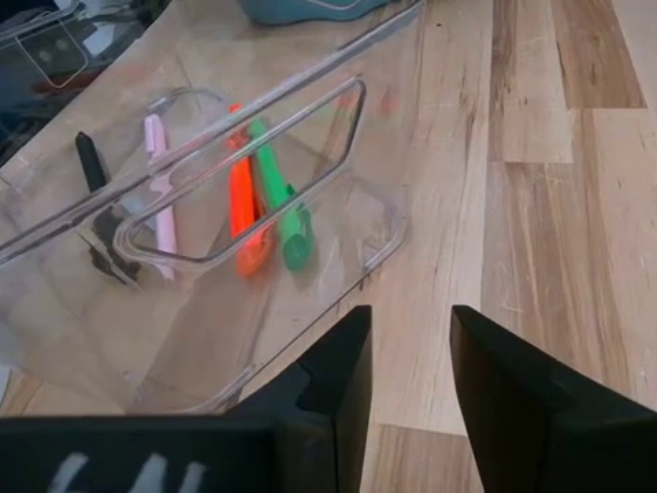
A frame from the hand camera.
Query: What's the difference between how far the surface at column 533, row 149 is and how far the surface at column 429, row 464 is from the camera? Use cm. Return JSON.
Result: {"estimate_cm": 8.5}
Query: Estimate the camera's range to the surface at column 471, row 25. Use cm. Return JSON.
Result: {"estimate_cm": 33.3}
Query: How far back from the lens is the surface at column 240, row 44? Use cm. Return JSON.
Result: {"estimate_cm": 38.1}
